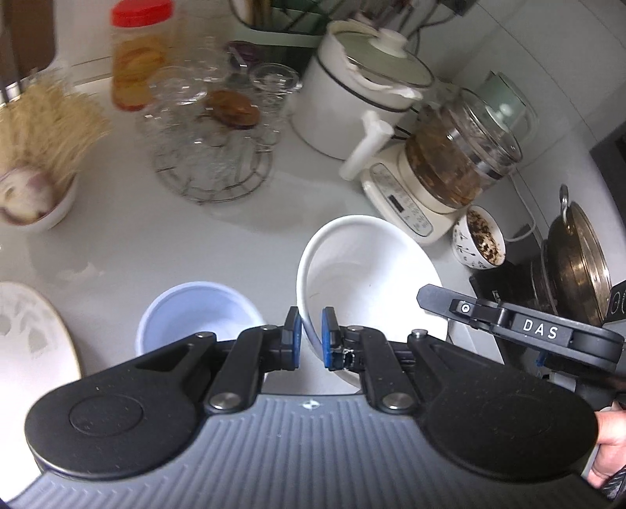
Q: Between the surface at (451, 177) and the surface at (491, 260), which is at greater depth?
A. the surface at (491, 260)
B. the surface at (451, 177)
A: A
Q: Please estimate how far the surface at (416, 141) lies from the surface at (374, 53).
A. 16 centimeters
B. 27 centimeters
C. 9 centimeters
D. 6 centimeters
A: A
Q: In this photo, does the surface at (394, 119) lie less than 30 centimeters from the point the shot was taken from?
A. No
B. Yes
A: A
Q: Relative to the surface at (123, 138), how far back does the surface at (416, 141) sit?
A. 10 centimeters
B. 4 centimeters
C. 6 centimeters
D. 2 centimeters
A: A
Q: Tell me the distance from the camera to the surface at (236, 289).
A. 232 centimeters
B. 120 centimeters
C. 62 centimeters
D. 32 centimeters
A: D
